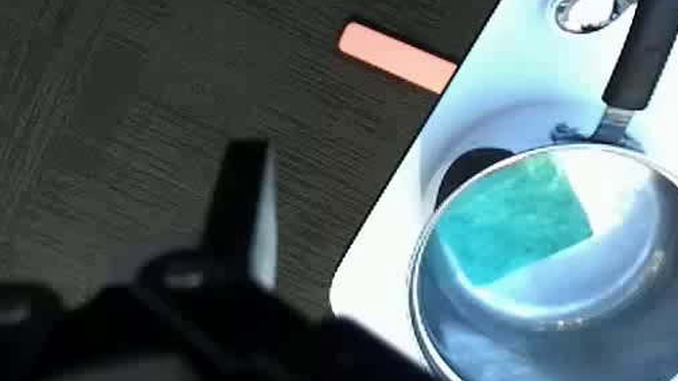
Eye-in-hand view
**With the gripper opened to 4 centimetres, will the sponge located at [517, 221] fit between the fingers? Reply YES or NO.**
NO.

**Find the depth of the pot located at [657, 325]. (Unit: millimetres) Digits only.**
583

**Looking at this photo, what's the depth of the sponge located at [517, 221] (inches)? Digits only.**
24.0

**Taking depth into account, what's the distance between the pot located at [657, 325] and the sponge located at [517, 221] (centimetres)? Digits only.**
10.0

